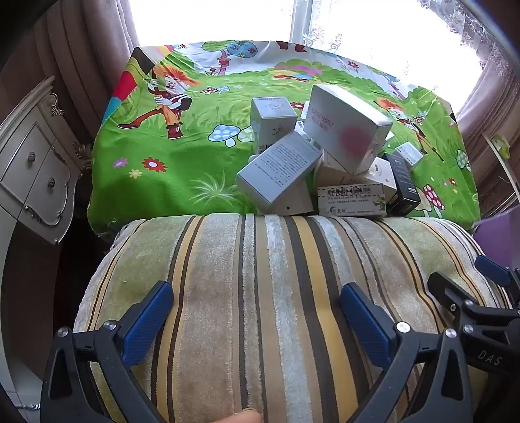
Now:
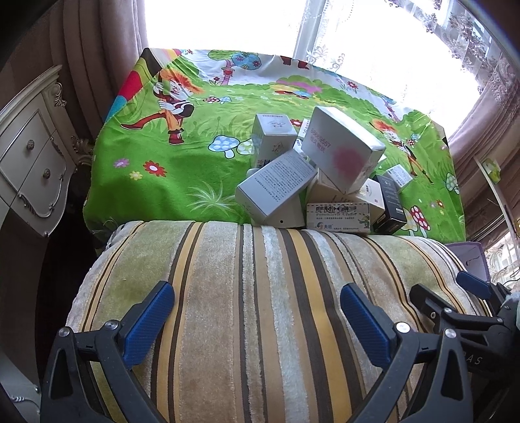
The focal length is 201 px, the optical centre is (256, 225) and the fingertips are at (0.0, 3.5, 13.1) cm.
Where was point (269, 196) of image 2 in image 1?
[272, 181]
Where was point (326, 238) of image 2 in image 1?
[334, 224]
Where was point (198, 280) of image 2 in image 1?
[197, 279]
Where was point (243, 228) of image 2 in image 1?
[245, 218]
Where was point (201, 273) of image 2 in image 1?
[200, 271]
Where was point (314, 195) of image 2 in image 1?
[321, 178]
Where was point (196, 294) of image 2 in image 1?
[195, 294]
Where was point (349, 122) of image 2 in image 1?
[351, 99]
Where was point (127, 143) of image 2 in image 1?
[125, 142]
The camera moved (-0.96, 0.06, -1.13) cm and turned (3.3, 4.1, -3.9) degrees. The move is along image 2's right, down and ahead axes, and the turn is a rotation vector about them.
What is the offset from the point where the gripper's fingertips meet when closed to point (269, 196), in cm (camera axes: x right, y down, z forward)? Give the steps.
Match in image 1: (272, 181)
Lens distortion: small
Corrected for the turn = (272, 181) rotated by (-3.3, -4.1, 3.9) degrees = (260, 194)
Disparity in x = 260 - 269 = -9 px, too small to triangulate
Depth ≈ 19.0 cm
Right of the camera = (x - centre x) * depth / focal length = (269 - 256) * 19.0 / 201 = 1.2 cm
Down from the camera = (y - centre y) * depth / focal length = (196 - 225) * 19.0 / 201 = -2.7 cm
Offset = (right, down, depth) - fingertips = (1.2, -2.7, 19.0) - (0.0, 3.5, 13.1) = (1.2, -6.2, 5.9) cm
Is that point where the fingertips would close? no
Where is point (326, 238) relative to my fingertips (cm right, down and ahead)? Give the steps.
Match in image 1: (334, 224)
Lens distortion: small
Corrected for the turn = (334, 224) rotated by (-3.3, -4.1, 3.9) degrees = (318, 240)
Disparity in x = 318 - 326 = -8 px, too small to triangulate
Depth ≈ 17.4 cm
Right of the camera ≈ 6.3 cm
Down from the camera ≈ 1.2 cm
Offset = (right, down, depth) - fingertips = (6.3, 1.2, 17.4) - (0.0, 3.5, 13.1) = (6.3, -2.3, 4.3) cm
Is that point where the fingertips would close? no
